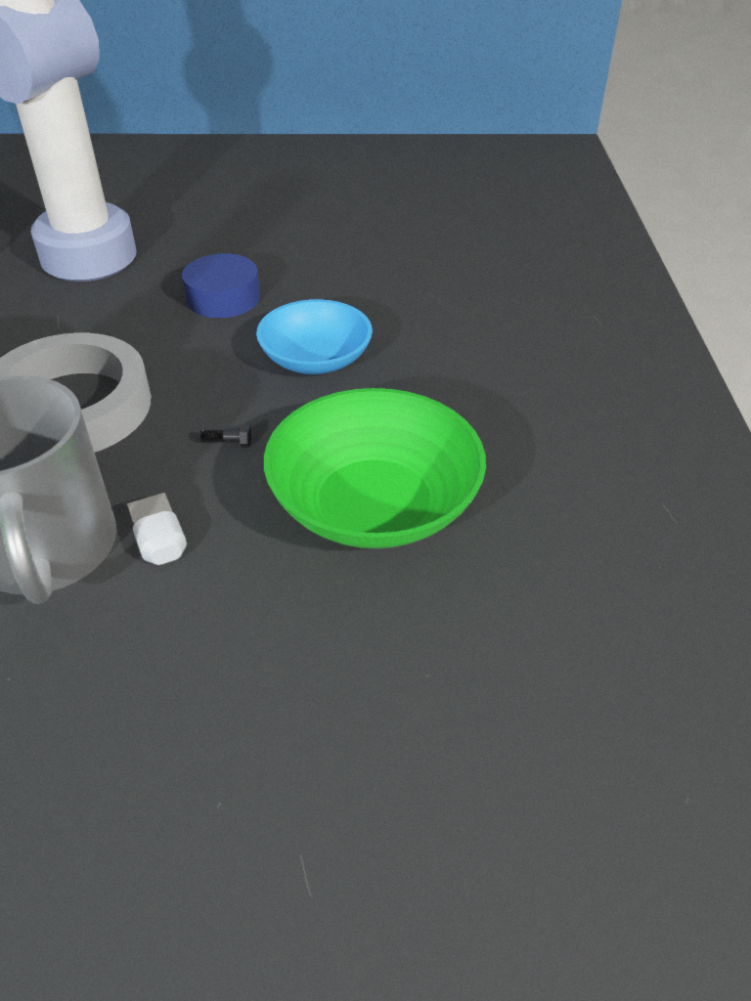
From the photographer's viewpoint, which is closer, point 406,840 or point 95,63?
point 406,840

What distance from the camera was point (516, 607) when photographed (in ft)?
1.426

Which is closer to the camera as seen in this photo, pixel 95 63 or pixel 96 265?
pixel 95 63

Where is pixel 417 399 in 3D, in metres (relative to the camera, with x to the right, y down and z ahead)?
(0.025, -0.061, 0.501)

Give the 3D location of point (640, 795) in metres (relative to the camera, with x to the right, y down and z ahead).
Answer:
(0.116, 0.128, 0.362)

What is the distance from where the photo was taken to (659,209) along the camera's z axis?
7.205ft

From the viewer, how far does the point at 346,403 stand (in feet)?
1.657

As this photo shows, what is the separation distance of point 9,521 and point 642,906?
314mm

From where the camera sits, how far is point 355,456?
1.667ft

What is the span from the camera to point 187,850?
1.128ft

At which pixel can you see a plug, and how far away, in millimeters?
(156, 529), 448 millimeters

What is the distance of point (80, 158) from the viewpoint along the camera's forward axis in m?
0.615

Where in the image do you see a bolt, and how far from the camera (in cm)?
(228, 436), 51.7 cm

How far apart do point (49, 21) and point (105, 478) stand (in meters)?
0.313

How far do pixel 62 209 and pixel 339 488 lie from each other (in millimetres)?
337

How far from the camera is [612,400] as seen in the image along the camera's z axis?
559 millimetres

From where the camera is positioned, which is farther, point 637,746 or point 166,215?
point 166,215

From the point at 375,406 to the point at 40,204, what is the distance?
0.447 metres

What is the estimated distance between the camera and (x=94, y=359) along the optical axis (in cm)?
56.7
